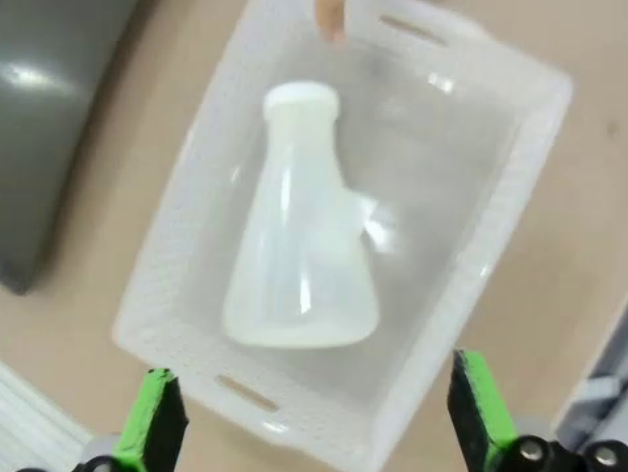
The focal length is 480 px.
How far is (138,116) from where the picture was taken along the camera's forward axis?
0.393 metres

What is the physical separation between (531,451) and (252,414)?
0.257 metres

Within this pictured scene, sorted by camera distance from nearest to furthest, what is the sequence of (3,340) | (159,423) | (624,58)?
(159,423), (624,58), (3,340)

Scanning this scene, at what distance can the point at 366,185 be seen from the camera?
35.6 centimetres

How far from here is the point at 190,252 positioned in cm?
37.0

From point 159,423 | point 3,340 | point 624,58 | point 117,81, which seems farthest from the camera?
point 3,340

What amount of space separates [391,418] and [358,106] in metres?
0.228

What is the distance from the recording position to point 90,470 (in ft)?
0.289

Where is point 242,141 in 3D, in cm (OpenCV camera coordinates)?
(-5.5, -7.4, 36.6)

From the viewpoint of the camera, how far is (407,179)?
0.350m

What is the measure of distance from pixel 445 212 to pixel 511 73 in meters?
0.115

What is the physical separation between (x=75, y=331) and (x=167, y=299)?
132 mm

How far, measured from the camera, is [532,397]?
1.111ft

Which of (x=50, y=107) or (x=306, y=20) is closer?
(x=306, y=20)

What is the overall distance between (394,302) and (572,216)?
0.153 metres

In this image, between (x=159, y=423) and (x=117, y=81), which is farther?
(x=117, y=81)

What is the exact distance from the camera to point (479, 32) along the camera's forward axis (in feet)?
0.874

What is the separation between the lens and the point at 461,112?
0.339 meters

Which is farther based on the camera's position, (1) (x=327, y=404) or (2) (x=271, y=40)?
(1) (x=327, y=404)

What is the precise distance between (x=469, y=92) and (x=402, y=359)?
0.210 metres

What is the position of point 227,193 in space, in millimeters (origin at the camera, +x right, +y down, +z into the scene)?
(-69, -35, 376)

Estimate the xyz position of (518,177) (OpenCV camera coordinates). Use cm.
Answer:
(13.1, -3.9, 28.6)

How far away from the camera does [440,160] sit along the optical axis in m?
0.344
